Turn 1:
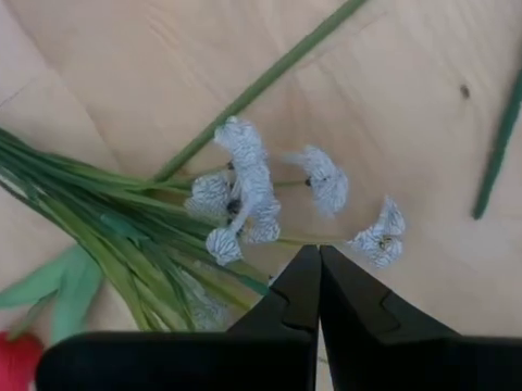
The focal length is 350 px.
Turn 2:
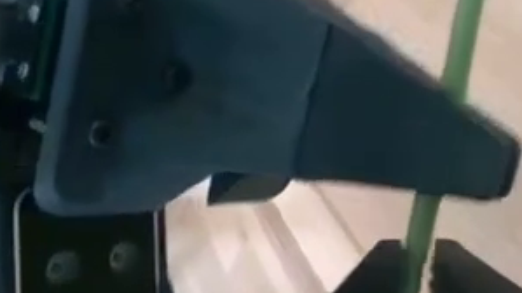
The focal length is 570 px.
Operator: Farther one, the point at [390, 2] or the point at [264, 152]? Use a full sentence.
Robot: In this photo, of the point at [390, 2] and the point at [264, 152], the more distant one is the point at [390, 2].
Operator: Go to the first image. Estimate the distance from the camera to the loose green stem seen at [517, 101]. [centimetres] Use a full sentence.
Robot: Relative to the camera, the loose green stem seen at [517, 101] sits at a depth of 14.0 cm.
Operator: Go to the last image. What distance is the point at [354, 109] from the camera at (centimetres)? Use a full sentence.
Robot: The z-distance from the camera to the point at [354, 109] is 9.8 cm.
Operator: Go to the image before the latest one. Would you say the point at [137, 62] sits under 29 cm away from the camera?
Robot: yep
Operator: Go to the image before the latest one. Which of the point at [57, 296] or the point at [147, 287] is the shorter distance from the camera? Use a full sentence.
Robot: Of the point at [57, 296] and the point at [147, 287], the lower depth value goes to the point at [147, 287].
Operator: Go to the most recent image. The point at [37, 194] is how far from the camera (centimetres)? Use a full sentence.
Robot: The camera is separated from the point at [37, 194] by 10.9 cm.
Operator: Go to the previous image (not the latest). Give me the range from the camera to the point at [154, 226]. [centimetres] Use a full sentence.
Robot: Relative to the camera, the point at [154, 226] sits at a depth of 16.2 cm.
